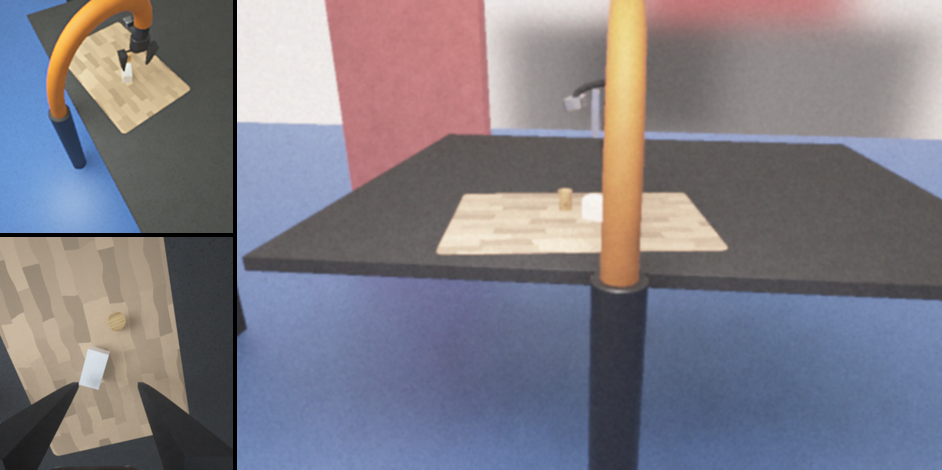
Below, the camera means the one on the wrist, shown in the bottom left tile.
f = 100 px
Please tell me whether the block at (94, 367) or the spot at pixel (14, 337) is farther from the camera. the spot at pixel (14, 337)
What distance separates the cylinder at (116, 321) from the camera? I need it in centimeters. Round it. approx. 17 centimeters
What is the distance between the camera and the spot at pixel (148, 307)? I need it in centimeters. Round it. approx. 21 centimeters
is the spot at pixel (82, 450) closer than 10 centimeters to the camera no
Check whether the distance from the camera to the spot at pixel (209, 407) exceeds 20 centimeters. yes
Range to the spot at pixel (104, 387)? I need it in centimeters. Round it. approx. 24 centimeters
